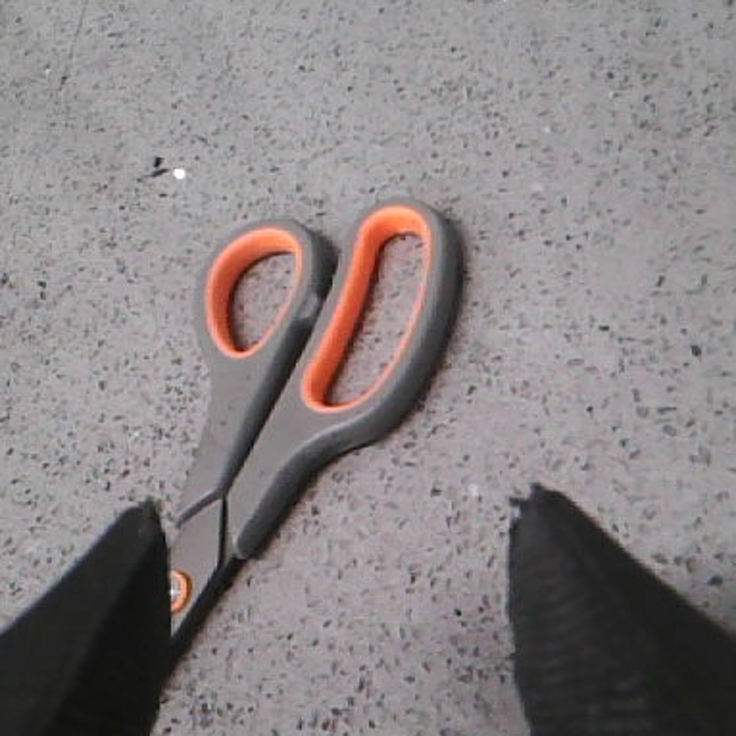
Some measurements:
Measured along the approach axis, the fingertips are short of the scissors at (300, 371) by 0.12 m.
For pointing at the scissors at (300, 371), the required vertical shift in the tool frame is down.
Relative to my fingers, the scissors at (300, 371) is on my left.
